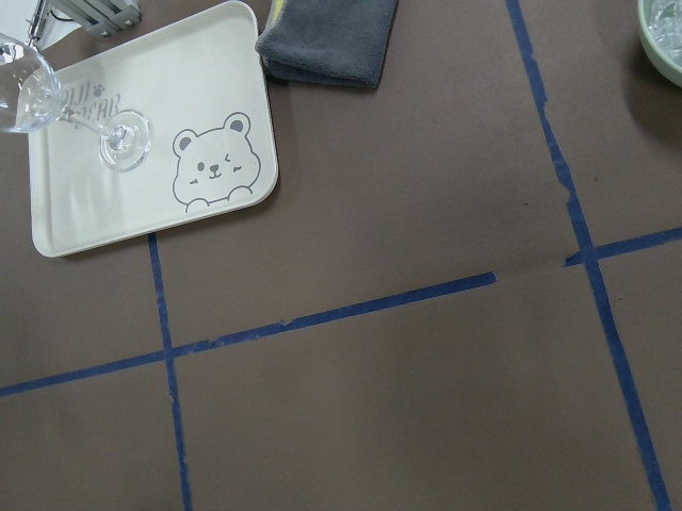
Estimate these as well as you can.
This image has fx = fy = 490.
camera range gap the point at (x=155, y=187) over the point at (x=439, y=247) - 0.102 metres
depth at the point at (x=331, y=412) - 0.433 metres
the point at (x=155, y=187) to the point at (x=350, y=46) straight line - 0.249 metres
the point at (x=350, y=46) camera distance - 0.458 metres
